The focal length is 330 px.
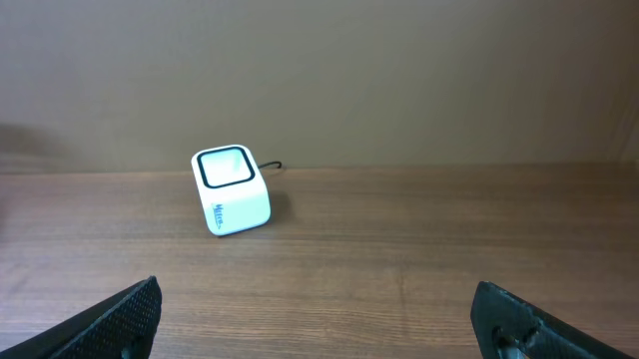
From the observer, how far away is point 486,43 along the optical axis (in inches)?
20.31

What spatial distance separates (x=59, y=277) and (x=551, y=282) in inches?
22.14

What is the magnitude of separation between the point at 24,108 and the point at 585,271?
3.078 feet

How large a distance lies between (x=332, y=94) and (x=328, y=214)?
221 mm

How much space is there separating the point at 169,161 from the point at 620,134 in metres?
0.841

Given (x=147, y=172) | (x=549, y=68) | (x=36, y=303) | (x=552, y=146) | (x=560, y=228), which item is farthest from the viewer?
(x=147, y=172)

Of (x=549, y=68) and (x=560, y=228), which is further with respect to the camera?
(x=549, y=68)

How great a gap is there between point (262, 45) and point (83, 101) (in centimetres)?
36.7

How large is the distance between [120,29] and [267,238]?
44.3 cm

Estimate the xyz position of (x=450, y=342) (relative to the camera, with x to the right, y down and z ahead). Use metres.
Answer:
(0.119, 0.145, 0.285)

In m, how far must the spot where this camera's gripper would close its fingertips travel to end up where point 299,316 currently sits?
0.247

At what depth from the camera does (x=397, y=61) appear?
0.539 meters

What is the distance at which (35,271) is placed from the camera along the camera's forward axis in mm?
398

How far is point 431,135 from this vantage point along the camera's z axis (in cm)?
59.2

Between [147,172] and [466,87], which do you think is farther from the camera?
[147,172]

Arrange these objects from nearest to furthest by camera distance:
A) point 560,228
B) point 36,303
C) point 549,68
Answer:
point 36,303 → point 560,228 → point 549,68

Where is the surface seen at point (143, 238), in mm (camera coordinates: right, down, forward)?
(-242, 84, 451)

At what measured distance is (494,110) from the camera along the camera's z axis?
1.849ft

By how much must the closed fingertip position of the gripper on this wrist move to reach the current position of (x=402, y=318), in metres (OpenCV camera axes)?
(0.084, 0.100, 0.216)

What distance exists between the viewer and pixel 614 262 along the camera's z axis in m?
0.362

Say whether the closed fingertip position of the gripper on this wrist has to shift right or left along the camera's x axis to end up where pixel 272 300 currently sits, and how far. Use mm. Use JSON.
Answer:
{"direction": "left", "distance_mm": 46}

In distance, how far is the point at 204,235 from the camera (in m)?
0.451

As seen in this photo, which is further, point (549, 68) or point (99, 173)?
point (99, 173)

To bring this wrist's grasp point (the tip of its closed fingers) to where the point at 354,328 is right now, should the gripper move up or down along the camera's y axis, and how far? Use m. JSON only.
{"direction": "down", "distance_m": 0.106}

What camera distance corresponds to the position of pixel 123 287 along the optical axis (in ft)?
1.205

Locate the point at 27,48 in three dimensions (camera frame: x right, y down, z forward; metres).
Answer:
(-0.515, -0.233, 0.572)

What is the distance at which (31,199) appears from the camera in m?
0.577
